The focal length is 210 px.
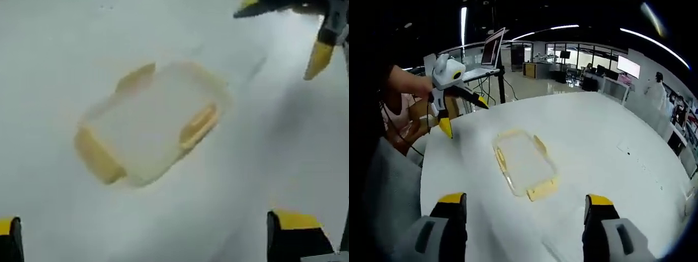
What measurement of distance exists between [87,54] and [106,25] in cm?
11.3

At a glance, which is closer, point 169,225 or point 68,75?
point 169,225

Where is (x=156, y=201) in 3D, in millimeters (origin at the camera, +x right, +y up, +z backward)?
(-16, -65, -191)

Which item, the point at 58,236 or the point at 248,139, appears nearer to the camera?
the point at 58,236

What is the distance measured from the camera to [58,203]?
0.171 metres

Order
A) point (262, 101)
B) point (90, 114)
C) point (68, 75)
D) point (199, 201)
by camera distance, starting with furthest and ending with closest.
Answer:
1. point (262, 101)
2. point (68, 75)
3. point (90, 114)
4. point (199, 201)

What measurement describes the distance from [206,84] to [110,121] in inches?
5.87

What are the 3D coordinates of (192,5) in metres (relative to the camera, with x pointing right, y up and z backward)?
(0.060, 0.341, -0.517)

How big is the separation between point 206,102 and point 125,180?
0.485 ft

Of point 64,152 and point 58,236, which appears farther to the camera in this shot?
point 64,152

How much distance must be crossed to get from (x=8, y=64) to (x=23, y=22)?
0.653 ft

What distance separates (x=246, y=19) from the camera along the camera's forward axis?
51.7cm

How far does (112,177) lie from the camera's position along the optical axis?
0.197 meters

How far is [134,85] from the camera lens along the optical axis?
10.25 inches

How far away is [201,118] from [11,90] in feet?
0.878

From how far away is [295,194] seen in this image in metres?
0.214

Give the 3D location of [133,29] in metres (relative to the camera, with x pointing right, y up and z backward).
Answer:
(-0.077, 0.198, -0.381)

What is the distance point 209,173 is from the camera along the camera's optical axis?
0.715 ft

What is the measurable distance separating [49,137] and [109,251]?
14.1 cm

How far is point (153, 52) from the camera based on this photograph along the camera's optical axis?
338mm

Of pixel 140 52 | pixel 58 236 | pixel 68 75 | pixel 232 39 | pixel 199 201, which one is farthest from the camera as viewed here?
pixel 232 39

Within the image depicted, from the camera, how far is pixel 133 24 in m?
0.397

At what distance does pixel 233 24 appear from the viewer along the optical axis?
0.474 meters
